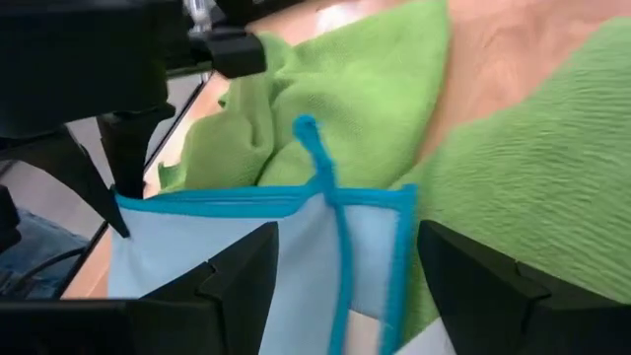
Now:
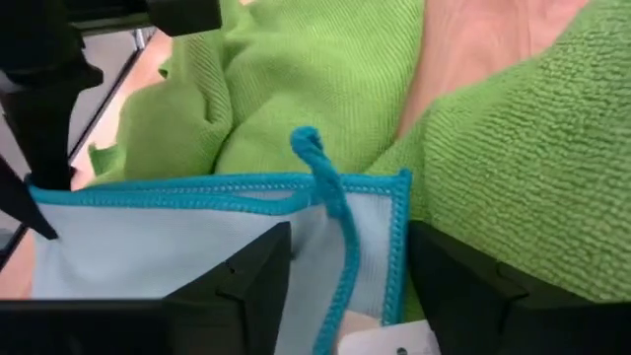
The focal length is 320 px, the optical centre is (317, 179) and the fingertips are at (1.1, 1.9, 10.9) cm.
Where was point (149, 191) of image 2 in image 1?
[199, 200]
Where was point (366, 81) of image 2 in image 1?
[391, 114]
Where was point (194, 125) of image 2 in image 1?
[241, 148]
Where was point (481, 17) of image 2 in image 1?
[499, 59]
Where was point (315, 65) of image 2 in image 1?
[347, 100]
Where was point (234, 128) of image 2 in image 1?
[275, 152]
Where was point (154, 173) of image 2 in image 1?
[207, 186]
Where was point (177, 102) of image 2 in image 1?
[230, 128]
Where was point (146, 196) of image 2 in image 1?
[196, 204]
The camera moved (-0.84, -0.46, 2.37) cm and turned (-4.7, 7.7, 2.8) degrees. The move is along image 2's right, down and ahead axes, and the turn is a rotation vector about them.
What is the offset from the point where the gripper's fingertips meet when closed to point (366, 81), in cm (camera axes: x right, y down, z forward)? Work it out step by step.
Same point in image 1: (391, 114)
Lens distortion: small
Corrected for the turn = (391, 114) rotated by (4.7, -7.7, -2.8) degrees = (344, 85)
Disparity in x = 344 - 366 = -22 px
Pixels from centre = 344 - 317 = 27 px
Depth = (focal length · move right - pixels from centre · move ahead) / disparity = (320 · (-0.84) - 27 · 2.37) / (-22) = (-268.8 - 63.99) / (-22) = -332.79 / (-22) = 15.1 cm
Right of the camera = (x - centre x) · depth / focal length = (366 - 317) · 15.1 / 320 = 2.3 cm
Down from the camera = (y - centre y) · depth / focal length = (81 - 179) · 15.1 / 320 = -4.6 cm
From the fingertips = (right, down, depth) - fingertips = (2.3, -4.6, 15.1) - (1.1, 1.9, 10.9) = (1.2, -6.5, 4.2) cm
Would the fingertips close on that exact spot? no
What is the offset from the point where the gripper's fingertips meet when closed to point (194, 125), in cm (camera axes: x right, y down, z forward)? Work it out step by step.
Same point in image 1: (241, 148)
Lens distortion: small
Corrected for the turn = (241, 148) rotated by (4.7, -7.7, -2.8) degrees = (190, 124)
Disparity in x = 190 - 194 = -4 px, too small to triangulate
Estimated depth ≈ 14.0 cm
Right of the camera = (x - centre x) · depth / focal length = (194 - 317) · 14.0 / 320 = -5.4 cm
Down from the camera = (y - centre y) · depth / focal length = (125 - 179) · 14.0 / 320 = -2.4 cm
From the fingertips = (right, down, depth) - fingertips = (-5.4, -2.4, 14.0) - (1.1, 1.9, 10.9) = (-6.5, -4.3, 3.1) cm
Would the fingertips close on that exact spot? no
